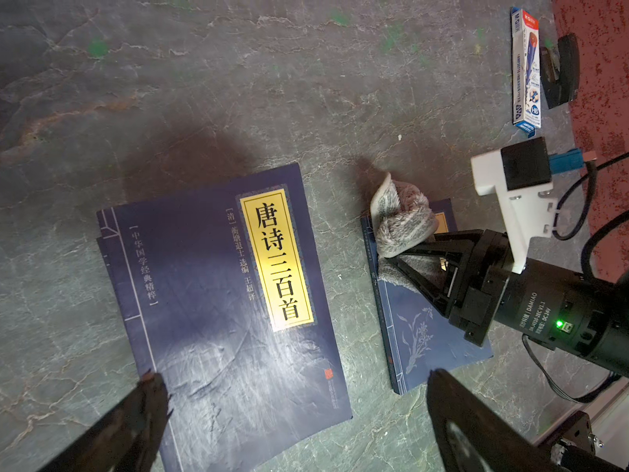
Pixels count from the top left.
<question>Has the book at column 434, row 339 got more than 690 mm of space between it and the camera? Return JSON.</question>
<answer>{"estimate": false}</answer>
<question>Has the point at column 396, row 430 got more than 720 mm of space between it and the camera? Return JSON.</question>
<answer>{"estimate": false}</answer>
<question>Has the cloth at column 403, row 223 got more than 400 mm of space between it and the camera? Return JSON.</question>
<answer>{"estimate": false}</answer>
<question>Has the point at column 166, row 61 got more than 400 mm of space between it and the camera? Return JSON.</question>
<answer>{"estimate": false}</answer>
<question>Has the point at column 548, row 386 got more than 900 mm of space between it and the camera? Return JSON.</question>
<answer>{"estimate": false}</answer>
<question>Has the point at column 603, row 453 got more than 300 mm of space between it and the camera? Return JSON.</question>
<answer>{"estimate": true}</answer>
